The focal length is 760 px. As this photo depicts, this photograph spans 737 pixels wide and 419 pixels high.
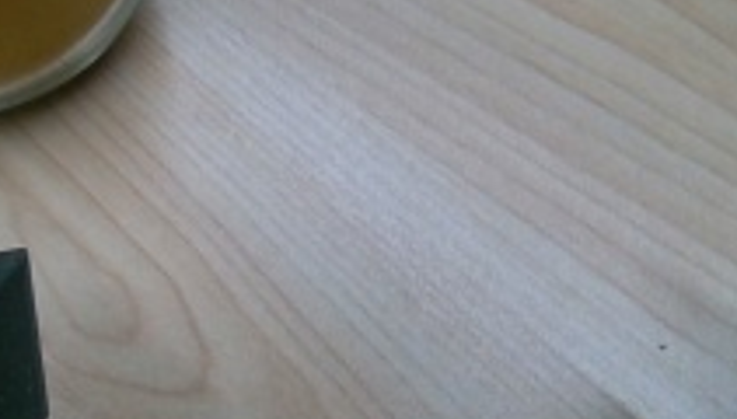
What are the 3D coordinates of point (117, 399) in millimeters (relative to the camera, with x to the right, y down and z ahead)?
(-43, 33, 127)

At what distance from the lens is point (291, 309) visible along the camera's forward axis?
5.42 inches

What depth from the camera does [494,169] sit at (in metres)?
0.156

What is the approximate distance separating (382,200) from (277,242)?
22 millimetres

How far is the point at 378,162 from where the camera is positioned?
15.5 centimetres

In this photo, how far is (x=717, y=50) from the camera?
0.177 m

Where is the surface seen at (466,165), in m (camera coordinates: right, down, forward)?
(0.020, -0.009, 0.156)

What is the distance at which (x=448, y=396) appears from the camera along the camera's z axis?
0.132m

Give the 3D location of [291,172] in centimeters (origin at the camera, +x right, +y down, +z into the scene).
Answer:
(-1.6, -0.7, 15.2)

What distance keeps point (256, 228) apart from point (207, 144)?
2.2cm

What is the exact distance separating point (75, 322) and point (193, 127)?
4.7 centimetres

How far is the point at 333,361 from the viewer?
13.3cm

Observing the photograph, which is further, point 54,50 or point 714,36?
point 714,36

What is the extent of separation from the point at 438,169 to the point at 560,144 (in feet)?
0.088

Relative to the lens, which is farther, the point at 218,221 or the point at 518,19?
the point at 518,19

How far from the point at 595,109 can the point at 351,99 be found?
5.2cm

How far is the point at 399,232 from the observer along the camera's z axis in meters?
0.147

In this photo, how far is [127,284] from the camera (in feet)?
0.452

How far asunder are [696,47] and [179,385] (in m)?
0.136

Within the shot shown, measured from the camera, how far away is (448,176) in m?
0.155

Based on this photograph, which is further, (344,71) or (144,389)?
(344,71)
